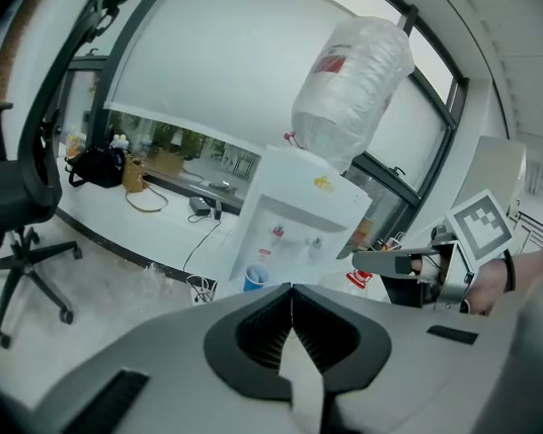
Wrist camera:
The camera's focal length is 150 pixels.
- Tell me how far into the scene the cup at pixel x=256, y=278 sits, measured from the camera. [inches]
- 16.6 inches
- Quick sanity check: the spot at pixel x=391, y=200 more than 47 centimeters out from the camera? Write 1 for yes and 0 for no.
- 1
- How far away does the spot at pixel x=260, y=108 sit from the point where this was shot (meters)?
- 0.773 meters
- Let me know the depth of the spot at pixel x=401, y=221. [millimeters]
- 1154 millimeters
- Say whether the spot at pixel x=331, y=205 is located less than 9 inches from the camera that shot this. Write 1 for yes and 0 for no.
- 0
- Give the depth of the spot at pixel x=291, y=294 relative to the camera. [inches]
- 4.0 inches
